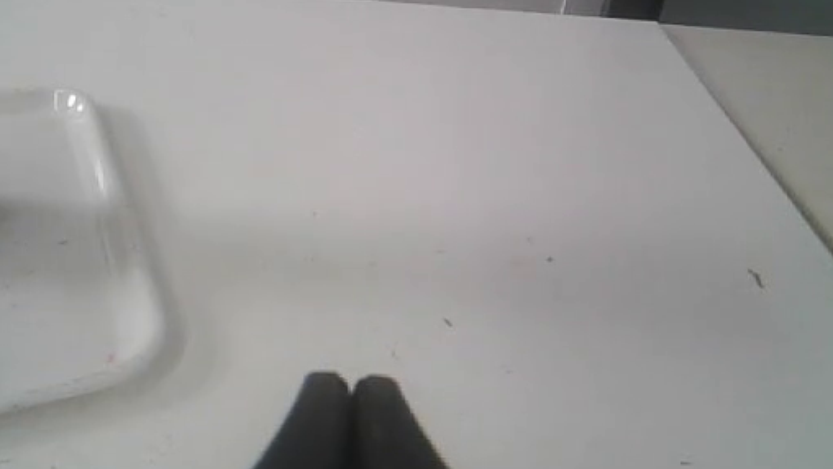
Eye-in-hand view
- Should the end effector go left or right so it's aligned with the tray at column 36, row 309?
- left
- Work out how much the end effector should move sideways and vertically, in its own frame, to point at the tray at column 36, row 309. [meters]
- 0.136 meters left, 0.090 meters down
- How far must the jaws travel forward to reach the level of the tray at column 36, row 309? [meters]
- approximately 0.225 meters
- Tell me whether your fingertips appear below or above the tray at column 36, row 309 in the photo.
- below
